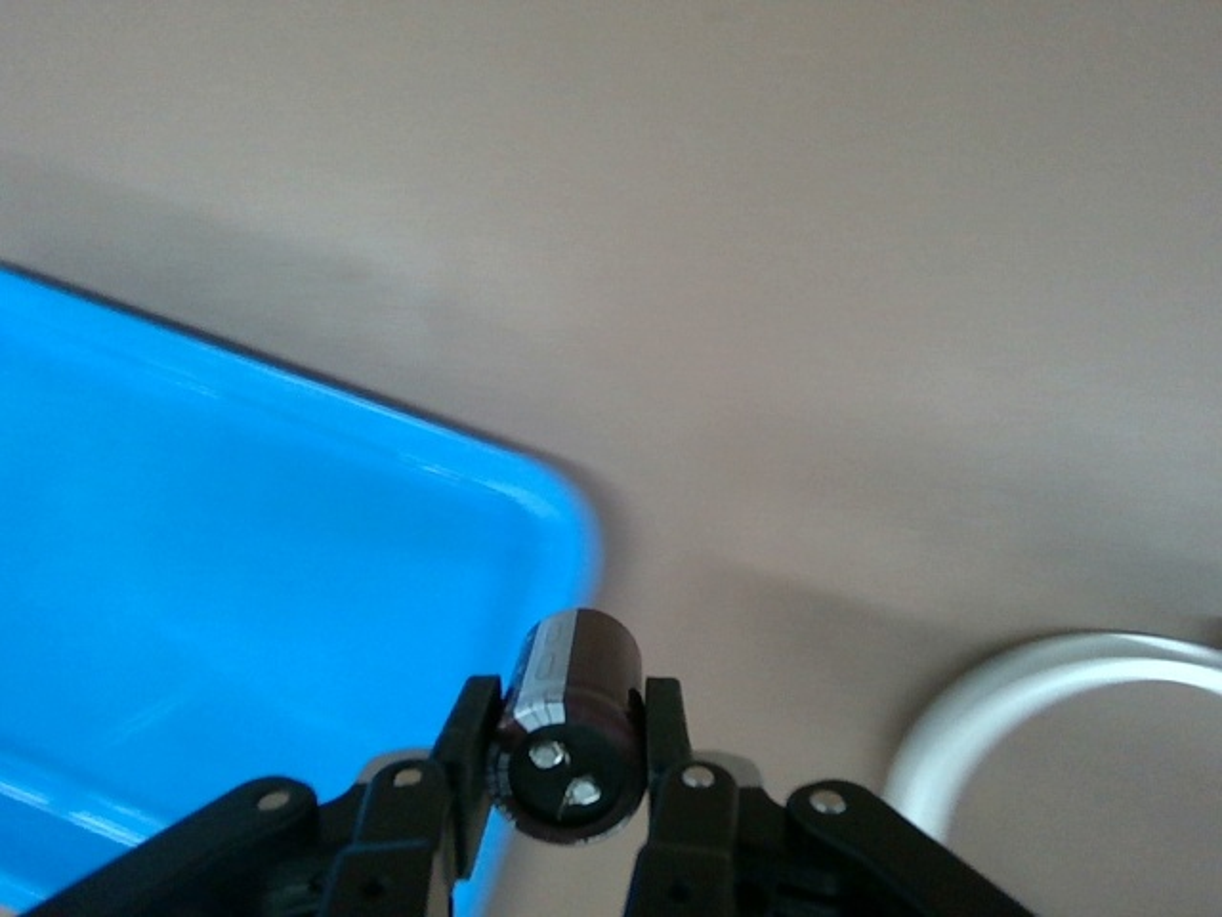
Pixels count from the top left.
<question>Guess the length of the capacitor located at (568, 725). Tell me briefly.</question>
<answer>That's around 5.3 centimeters.</answer>
<question>Give your best guess for how wide the capacitor located at (568, 725) is. Tell me briefly.</question>
<answer>Something like 2.8 centimeters.</answer>
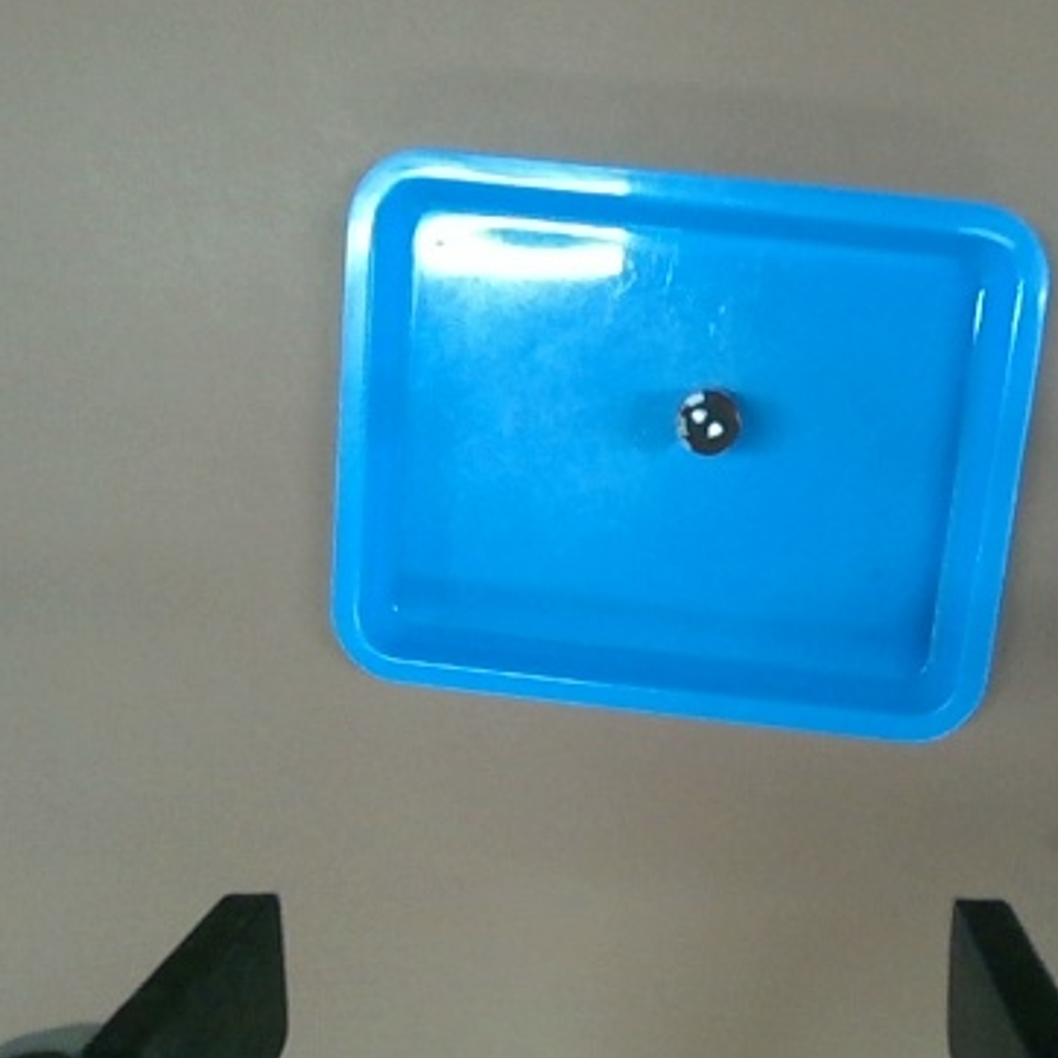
<question>Give your best guess for how wide the tray located at (448, 612) is. Tell me briefly.</question>
<answer>Something like 33.6 centimeters.</answer>
